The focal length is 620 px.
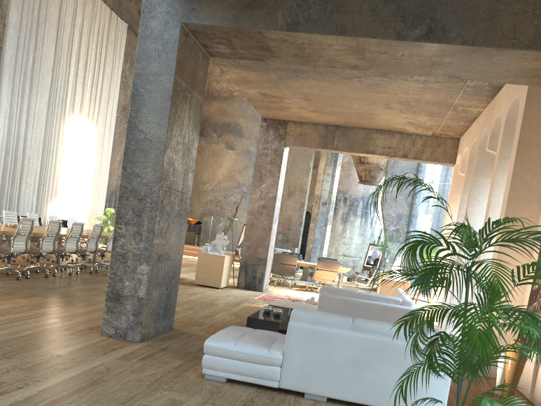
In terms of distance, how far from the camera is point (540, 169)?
744 cm

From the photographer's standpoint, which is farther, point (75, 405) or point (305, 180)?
point (305, 180)

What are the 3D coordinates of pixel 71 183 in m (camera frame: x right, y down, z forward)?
(-7.09, -0.71, 21.90)

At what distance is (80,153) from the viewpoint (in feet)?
73.3

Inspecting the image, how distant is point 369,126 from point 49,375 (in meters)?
10.1

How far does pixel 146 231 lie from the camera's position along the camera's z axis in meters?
6.30

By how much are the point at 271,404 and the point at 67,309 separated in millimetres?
3932

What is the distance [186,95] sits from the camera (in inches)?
268

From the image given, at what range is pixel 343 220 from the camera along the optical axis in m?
27.0

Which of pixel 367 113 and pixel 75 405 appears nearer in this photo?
pixel 75 405

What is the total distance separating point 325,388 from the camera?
4970mm

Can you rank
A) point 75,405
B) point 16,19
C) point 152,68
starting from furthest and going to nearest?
point 16,19 > point 152,68 > point 75,405

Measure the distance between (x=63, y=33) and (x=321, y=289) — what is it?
1552cm

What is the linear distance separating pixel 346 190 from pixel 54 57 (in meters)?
13.0

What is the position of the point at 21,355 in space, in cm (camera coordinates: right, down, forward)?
(-211, 127, 498)

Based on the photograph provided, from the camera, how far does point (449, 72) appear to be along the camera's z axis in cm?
682

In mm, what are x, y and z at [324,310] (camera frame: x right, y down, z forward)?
(732, 1451, 8264)

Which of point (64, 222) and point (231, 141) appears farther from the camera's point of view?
point (231, 141)

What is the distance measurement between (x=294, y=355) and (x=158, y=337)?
2.18m

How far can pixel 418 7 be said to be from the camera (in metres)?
6.05

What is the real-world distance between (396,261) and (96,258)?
1713cm

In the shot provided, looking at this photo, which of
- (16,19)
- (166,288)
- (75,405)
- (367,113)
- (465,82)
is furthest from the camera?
(16,19)

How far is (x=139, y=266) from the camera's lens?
20.6 ft
